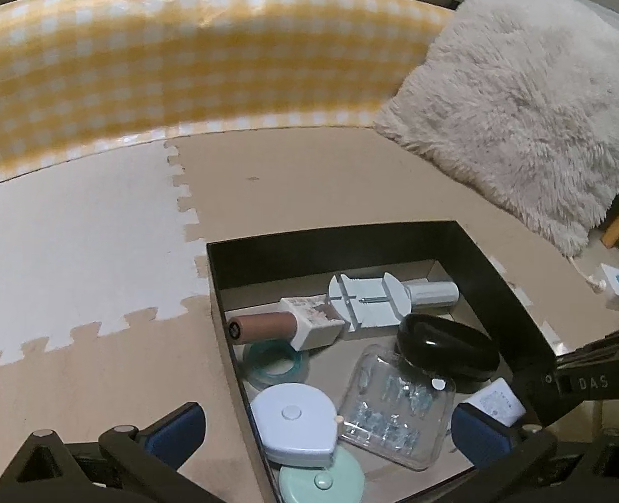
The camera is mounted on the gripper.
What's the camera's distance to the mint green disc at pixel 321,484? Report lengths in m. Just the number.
0.173
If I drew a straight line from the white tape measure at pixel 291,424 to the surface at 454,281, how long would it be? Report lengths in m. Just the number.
0.183
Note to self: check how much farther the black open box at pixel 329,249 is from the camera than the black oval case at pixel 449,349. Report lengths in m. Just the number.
0.042
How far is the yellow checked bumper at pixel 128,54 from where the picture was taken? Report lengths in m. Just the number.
0.347
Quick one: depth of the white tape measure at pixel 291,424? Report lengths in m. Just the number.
0.186
